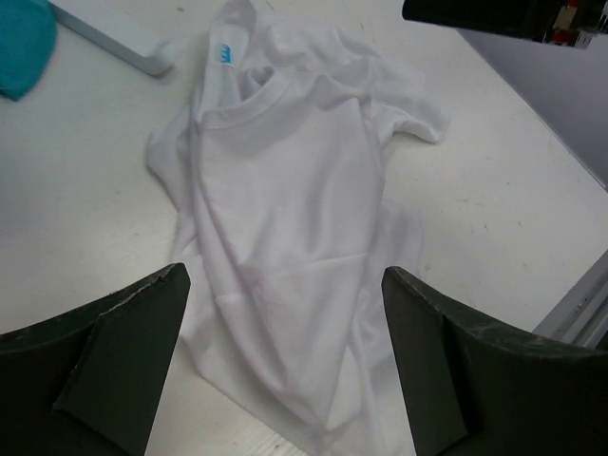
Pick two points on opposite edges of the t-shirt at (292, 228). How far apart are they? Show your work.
Physical size ≈ 22.4 cm
Endpoints: (178, 215), (421, 243)
Size in pixels = sqrt((421 - 178)^2 + (243 - 215)^2) = 245 px
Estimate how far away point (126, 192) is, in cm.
29.4
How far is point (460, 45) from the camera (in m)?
0.543
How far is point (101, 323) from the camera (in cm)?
8.9
